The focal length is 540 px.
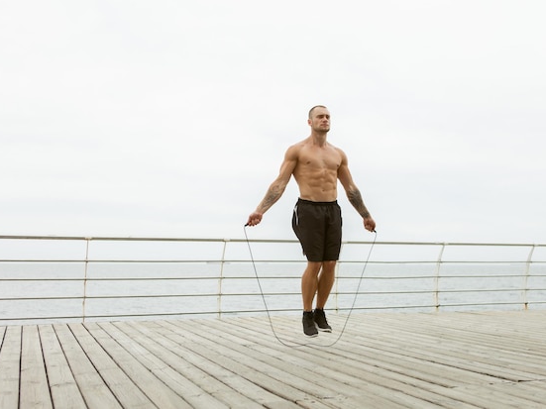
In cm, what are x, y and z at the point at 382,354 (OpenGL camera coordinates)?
(73, -99, -355)

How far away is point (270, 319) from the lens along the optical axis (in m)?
5.67

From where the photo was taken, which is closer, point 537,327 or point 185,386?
point 185,386

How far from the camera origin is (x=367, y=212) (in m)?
4.32

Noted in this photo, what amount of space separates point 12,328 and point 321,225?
10.4 feet

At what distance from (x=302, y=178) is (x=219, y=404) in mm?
2177

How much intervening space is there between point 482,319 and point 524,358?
294 cm

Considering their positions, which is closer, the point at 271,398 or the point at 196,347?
the point at 271,398

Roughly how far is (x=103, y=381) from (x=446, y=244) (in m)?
5.72

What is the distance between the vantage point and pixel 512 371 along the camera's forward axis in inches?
115

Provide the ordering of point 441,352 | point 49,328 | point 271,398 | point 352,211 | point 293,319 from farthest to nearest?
point 293,319
point 49,328
point 352,211
point 441,352
point 271,398

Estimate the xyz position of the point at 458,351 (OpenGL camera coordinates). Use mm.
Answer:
(1285, -1016, -3707)

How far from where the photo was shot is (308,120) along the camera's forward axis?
4.12 meters

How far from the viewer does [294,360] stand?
10.7ft

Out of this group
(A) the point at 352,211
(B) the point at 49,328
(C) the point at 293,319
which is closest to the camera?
(A) the point at 352,211

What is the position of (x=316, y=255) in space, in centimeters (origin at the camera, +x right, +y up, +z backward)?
(32, -38, -392)

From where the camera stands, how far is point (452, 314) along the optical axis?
22.3ft

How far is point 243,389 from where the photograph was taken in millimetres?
2418

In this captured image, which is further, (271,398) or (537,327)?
(537,327)

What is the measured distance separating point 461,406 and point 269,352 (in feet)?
5.76

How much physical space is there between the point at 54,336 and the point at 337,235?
2.50 metres

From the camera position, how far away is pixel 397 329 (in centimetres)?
508

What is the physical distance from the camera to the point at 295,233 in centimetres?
413
